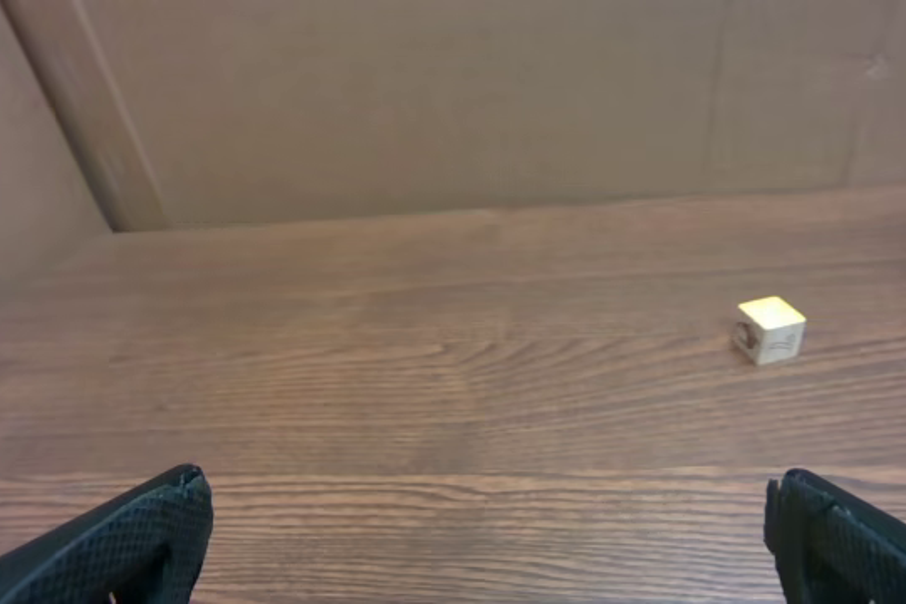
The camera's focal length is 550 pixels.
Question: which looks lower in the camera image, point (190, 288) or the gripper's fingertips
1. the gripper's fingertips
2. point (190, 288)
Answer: 1

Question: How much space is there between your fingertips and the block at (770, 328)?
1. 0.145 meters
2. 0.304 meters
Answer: 2

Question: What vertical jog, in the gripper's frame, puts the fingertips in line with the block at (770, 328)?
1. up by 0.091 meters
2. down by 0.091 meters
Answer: 2

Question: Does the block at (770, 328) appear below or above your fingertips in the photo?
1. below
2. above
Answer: 2

